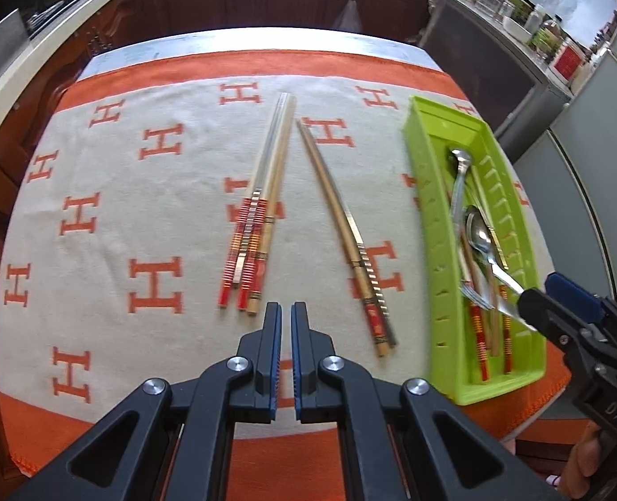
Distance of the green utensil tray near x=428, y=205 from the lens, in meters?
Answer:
0.230 m
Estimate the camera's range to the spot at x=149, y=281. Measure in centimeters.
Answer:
18.6 cm
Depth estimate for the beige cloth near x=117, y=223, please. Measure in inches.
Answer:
7.7 in
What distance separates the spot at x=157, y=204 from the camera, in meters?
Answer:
0.209 m
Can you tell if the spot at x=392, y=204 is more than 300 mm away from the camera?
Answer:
no
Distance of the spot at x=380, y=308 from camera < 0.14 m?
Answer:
no
